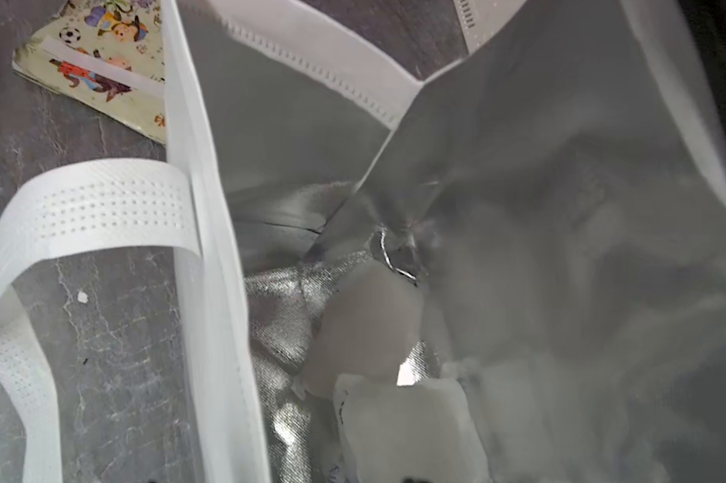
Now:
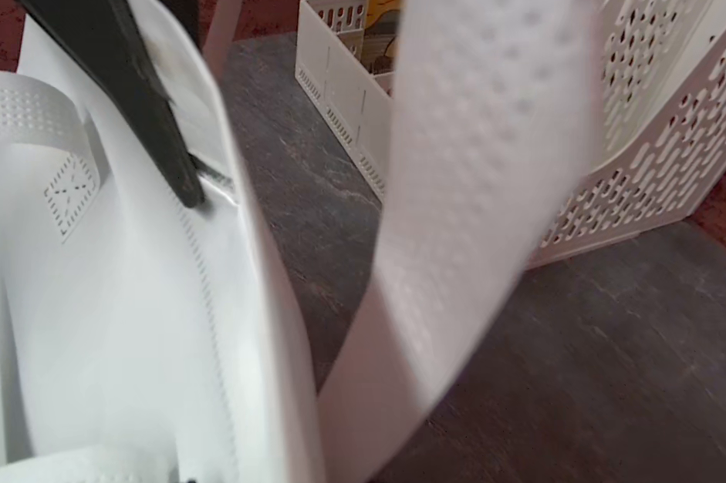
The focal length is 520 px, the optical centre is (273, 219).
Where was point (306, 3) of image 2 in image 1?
out of view
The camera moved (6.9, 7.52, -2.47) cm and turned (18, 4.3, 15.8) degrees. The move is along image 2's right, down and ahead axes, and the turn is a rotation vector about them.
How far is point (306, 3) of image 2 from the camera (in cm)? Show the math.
Match in image 1: out of view, so can't triangulate
Estimated depth: about 56.1 cm
